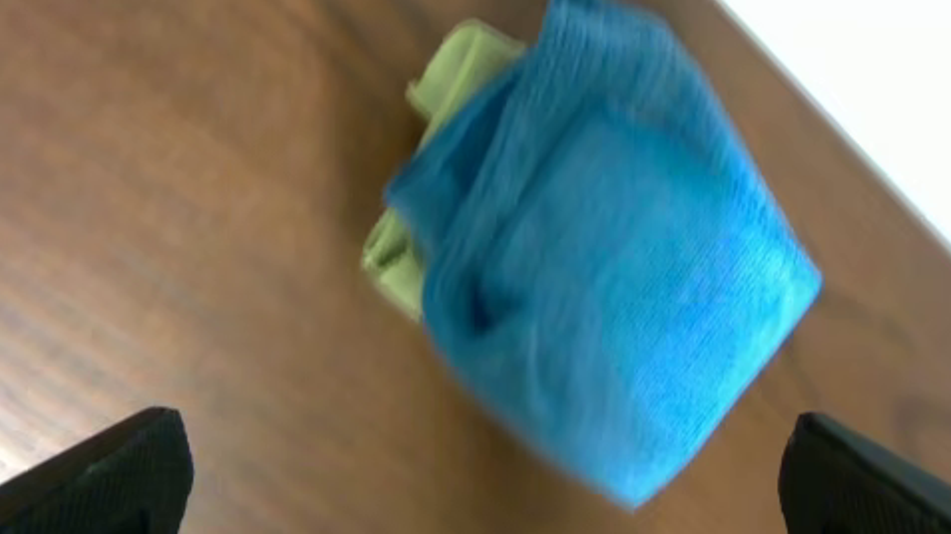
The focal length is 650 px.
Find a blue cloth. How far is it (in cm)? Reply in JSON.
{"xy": [623, 277], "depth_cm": 21.5}
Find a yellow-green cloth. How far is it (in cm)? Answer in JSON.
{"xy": [477, 52], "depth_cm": 24.0}
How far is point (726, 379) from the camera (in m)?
0.23
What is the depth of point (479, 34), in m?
0.24
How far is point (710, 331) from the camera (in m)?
0.23
